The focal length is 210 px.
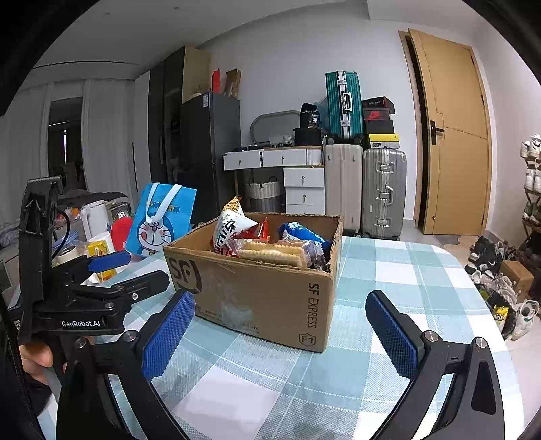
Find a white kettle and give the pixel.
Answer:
(95,217)

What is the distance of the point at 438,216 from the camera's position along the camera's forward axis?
1648mm

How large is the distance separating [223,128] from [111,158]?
2032 mm

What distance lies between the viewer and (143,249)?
57.3 cm

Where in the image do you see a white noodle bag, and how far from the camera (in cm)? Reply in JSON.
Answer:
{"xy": [230, 227], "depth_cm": 24.4}

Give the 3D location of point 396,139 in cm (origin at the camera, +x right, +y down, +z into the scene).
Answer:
(97.4, -79.5, 141.4)

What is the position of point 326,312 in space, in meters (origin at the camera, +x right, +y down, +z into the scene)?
(0.041, 0.068, 0.169)

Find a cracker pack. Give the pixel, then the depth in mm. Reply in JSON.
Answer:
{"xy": [271, 252], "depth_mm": 173}

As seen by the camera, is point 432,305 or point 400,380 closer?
point 400,380

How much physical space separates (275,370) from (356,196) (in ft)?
5.25

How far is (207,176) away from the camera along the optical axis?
201.3 cm

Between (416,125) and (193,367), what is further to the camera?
(416,125)

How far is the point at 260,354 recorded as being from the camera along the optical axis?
0.641 feet

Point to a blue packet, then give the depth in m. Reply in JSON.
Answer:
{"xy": [301, 234], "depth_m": 0.227}

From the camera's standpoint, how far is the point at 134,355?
50mm

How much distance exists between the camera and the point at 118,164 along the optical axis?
238.8 centimetres

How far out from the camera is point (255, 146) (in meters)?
1.82

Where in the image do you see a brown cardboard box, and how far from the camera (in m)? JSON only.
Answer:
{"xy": [257, 284], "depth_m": 0.183}

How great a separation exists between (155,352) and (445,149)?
2.31 meters

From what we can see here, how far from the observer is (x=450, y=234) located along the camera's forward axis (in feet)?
5.47

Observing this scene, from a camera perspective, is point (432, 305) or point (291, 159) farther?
point (291, 159)

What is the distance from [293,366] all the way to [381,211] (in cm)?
159.3

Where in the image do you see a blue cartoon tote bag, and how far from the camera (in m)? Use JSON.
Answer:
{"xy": [162, 220], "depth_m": 0.562}
